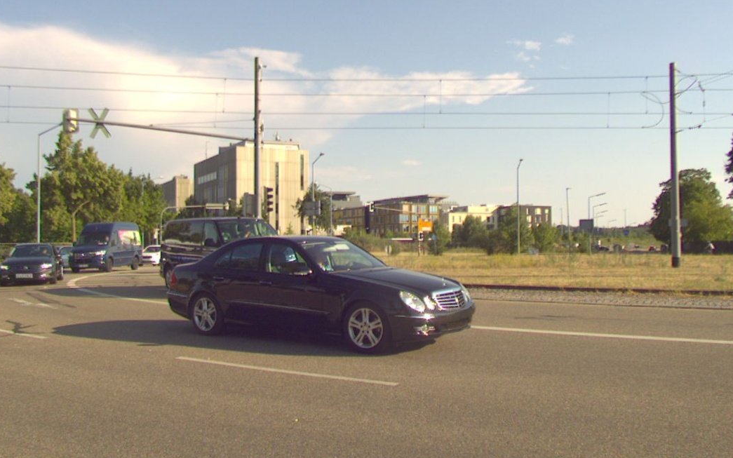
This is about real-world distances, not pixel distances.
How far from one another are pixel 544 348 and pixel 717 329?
335cm

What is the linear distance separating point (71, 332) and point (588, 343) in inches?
320

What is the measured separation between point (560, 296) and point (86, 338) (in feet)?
34.5

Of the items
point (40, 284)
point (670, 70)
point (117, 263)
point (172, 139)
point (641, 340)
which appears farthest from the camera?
point (117, 263)

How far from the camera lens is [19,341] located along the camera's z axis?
10253 mm

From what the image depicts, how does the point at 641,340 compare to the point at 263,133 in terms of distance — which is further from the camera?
the point at 263,133

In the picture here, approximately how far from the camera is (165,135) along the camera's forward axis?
27498 mm

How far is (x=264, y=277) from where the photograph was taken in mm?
9257

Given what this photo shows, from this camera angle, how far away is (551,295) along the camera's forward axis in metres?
16.4

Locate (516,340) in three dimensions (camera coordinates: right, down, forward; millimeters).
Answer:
(2069, 1508, 9920)

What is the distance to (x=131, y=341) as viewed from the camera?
33.3 ft

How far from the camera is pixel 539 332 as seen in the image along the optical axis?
10671 millimetres

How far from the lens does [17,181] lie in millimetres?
45036

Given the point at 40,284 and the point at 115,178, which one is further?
the point at 115,178

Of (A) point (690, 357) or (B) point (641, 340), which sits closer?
(A) point (690, 357)

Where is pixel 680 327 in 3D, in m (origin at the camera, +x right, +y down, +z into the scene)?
(4.91, 1.51, 11.40)

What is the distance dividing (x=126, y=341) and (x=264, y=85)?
14713 mm

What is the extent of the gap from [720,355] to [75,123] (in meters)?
24.7

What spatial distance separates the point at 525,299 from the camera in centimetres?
1587

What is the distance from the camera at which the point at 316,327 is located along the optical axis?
8.86 m

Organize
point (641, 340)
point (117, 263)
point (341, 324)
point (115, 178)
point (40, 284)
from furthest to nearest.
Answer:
point (115, 178) > point (117, 263) > point (40, 284) > point (641, 340) > point (341, 324)

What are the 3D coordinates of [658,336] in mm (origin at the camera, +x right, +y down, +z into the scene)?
(4114, 1475, 10241)

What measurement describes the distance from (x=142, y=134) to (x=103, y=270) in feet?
33.5
